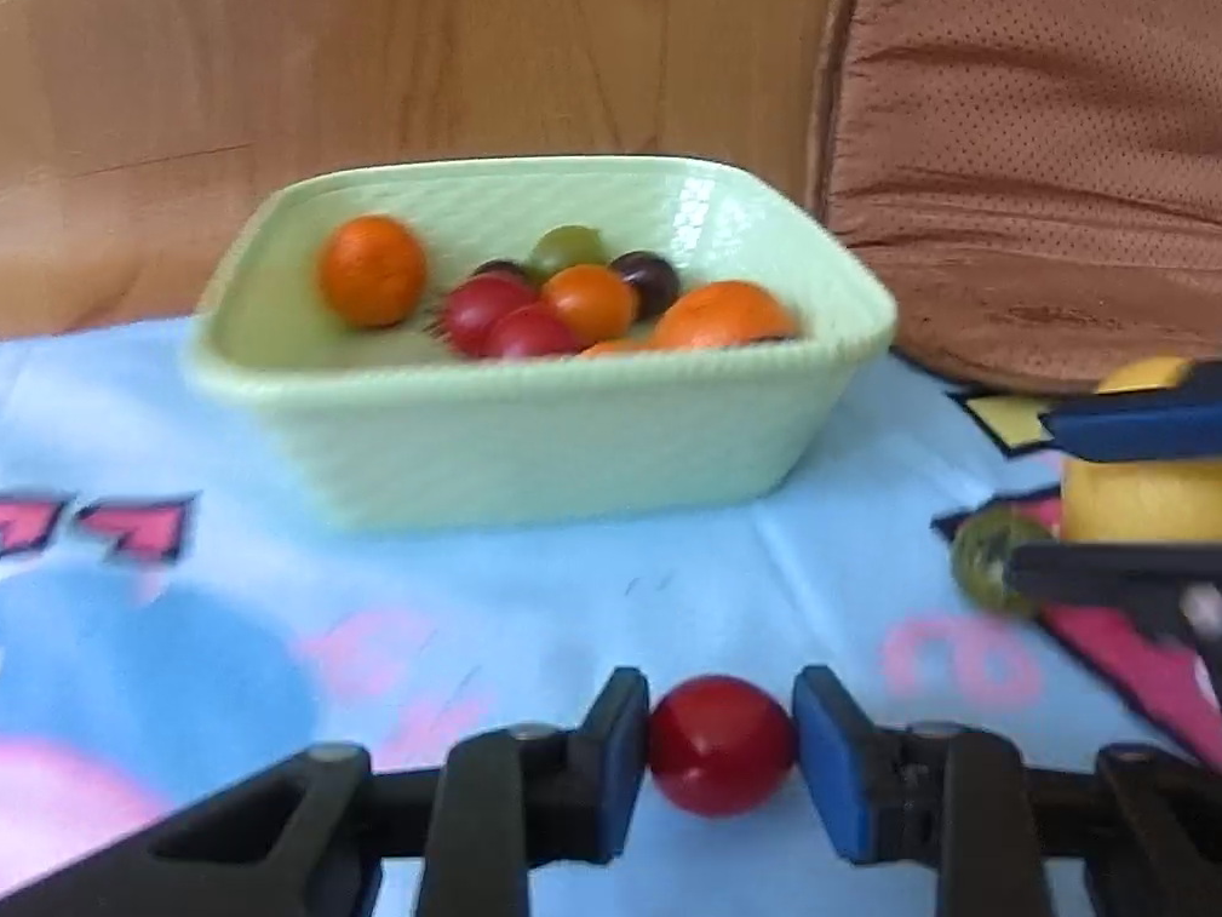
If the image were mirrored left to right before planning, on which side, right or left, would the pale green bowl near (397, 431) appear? right
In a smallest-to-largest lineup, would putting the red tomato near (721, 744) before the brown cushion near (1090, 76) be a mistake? no
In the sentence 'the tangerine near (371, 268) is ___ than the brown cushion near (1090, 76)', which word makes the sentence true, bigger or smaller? smaller
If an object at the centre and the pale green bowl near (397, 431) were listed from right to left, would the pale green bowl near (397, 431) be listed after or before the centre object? after
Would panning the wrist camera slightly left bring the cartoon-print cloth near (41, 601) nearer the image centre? yes
